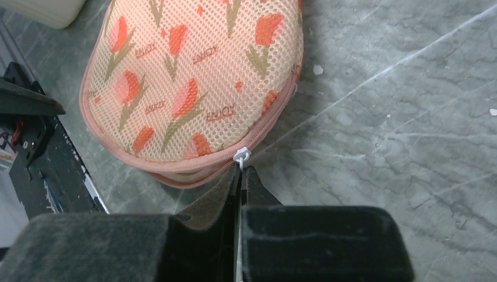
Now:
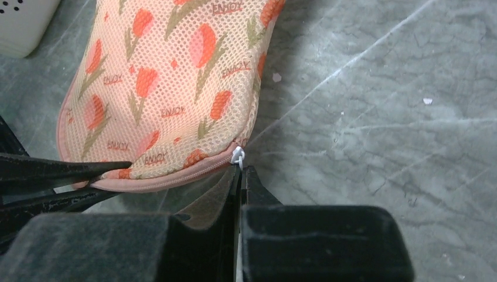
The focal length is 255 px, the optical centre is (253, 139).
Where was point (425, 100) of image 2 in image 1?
[492, 110]
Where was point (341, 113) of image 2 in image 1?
[387, 115]
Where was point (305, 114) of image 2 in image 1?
[346, 113]
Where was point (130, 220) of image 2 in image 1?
on the gripper
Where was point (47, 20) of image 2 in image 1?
out of view
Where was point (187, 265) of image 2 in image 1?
on the gripper
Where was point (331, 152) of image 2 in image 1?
[371, 157]
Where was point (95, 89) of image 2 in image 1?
[126, 64]
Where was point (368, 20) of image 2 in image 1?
[433, 12]
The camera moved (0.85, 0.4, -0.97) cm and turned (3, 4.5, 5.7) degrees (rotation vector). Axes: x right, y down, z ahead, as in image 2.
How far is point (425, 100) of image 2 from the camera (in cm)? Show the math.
Same point in image 1: (492, 110)
Lens distortion: small
With the camera's turn undone = (492, 110) rotated by (-3, -4.5, -5.7) degrees = (453, 104)
Disparity in x = 453 - 425 = 28 px
Pixels from centre = 453 - 253 = 200 px
Depth = (focal length * move right - pixels from centre * move ahead) / disparity = (255 * 0.85 - 200 * (-0.97)) / 28 = (216.75 - (-194)) / 28 = 410.75 / 28 = 14.7 cm
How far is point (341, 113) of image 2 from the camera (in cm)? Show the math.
Same point in image 1: (387, 115)
Lens distortion: small
With the camera's turn undone = (387, 115) rotated by (-3, -4.5, -5.7) degrees = (360, 117)
Disparity in x = 360 - 341 = 19 px
Pixels from centre = 360 - 253 = 107 px
Depth = (focal length * move right - pixels from centre * move ahead) / disparity = (255 * 0.85 - 107 * (-0.97)) / 19 = (216.75 - (-103.79)) / 19 = 320.54 / 19 = 16.9 cm
